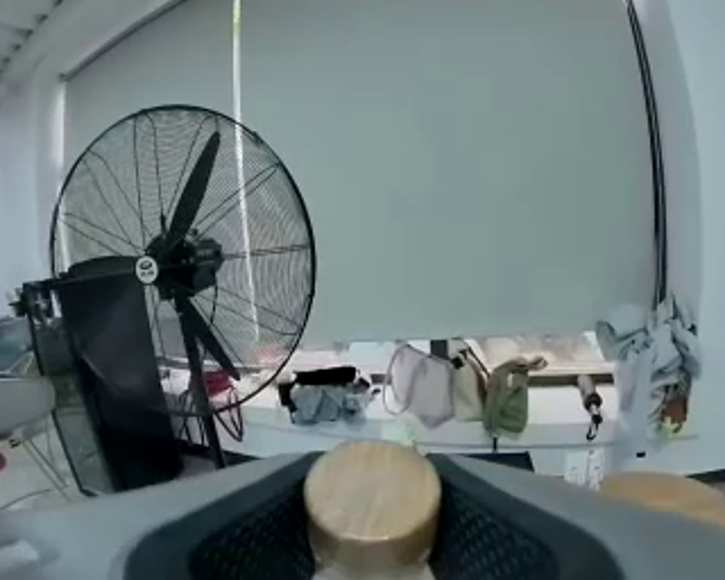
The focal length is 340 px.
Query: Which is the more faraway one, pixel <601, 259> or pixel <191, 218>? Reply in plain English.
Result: Checking pixel <601, 259> against pixel <191, 218>, the farther from the camera turns out to be pixel <601, 259>.
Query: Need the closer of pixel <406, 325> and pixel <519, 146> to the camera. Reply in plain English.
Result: Checking pixel <406, 325> against pixel <519, 146>, the one with less depth is pixel <519, 146>.
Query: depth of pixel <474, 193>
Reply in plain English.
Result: The distance from the camera to pixel <474, 193> is 1218 mm.
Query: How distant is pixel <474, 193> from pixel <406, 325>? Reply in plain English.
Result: A string stretched from pixel <406, 325> to pixel <474, 193> would measure 582 mm.
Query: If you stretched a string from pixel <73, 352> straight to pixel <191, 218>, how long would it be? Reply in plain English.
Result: The segment joining pixel <73, 352> and pixel <191, 218> has a length of 852 mm.
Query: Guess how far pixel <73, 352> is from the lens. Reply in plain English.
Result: From where the picture was taken, pixel <73, 352> is about 1074 mm away.
